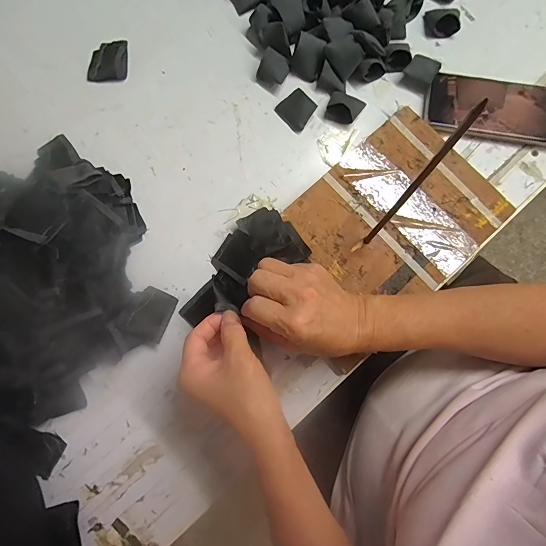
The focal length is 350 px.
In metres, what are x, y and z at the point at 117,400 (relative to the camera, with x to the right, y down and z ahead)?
(-0.166, 0.136, 0.370)

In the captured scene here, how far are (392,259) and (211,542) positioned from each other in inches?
42.62

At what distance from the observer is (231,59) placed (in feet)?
1.46

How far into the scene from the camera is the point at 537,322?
280 millimetres

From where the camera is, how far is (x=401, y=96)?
1.435 ft

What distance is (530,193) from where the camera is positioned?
1.345 feet

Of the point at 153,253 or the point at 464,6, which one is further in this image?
the point at 464,6

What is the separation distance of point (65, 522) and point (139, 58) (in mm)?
530

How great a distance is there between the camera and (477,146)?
0.42m

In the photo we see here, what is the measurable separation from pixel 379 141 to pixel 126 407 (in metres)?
0.41

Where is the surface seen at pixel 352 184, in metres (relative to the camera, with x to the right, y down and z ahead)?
(0.092, -0.102, 0.402)

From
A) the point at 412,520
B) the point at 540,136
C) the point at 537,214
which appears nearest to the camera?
the point at 412,520

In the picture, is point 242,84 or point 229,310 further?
point 242,84

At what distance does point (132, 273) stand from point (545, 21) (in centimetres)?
60.3

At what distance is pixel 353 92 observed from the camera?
1.433 ft

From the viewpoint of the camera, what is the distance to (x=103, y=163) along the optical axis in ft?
1.37

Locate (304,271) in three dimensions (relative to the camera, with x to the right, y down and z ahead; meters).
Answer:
(0.027, -0.001, 0.290)

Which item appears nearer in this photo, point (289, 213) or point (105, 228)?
point (105, 228)

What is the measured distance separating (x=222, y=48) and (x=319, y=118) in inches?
6.23

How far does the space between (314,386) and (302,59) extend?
0.39 m

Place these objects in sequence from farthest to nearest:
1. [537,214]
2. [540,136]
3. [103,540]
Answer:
[537,214]
[540,136]
[103,540]

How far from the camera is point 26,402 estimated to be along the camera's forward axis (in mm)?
322

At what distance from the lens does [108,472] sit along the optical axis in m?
0.36
